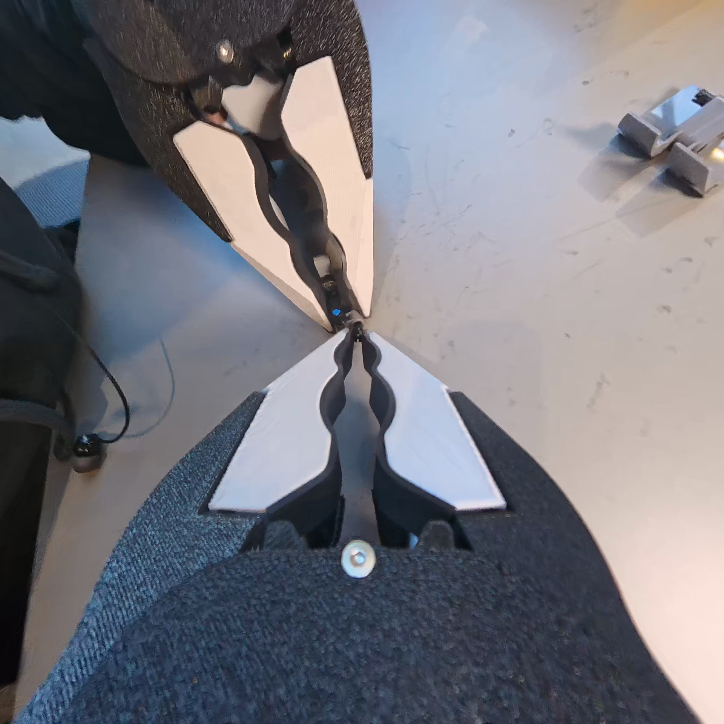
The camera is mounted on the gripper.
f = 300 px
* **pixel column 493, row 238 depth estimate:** 166 mm.
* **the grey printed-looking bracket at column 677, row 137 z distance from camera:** 149 mm.
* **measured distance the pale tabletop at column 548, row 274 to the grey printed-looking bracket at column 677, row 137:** 89 mm.
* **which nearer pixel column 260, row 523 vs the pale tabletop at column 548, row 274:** Pixel column 260, row 523.
